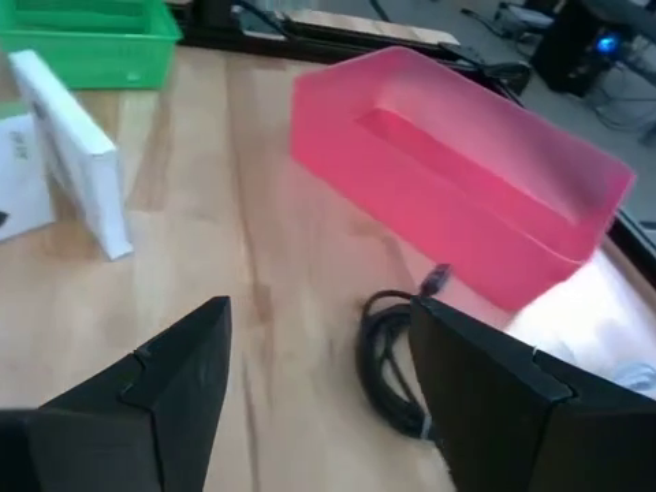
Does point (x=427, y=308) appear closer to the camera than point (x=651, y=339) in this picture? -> yes
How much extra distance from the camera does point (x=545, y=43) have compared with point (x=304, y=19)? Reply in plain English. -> About 2.576 m.
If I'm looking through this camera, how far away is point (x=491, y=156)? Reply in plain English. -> It's about 0.468 m away.
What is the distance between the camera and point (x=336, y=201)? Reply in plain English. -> About 0.375 m.
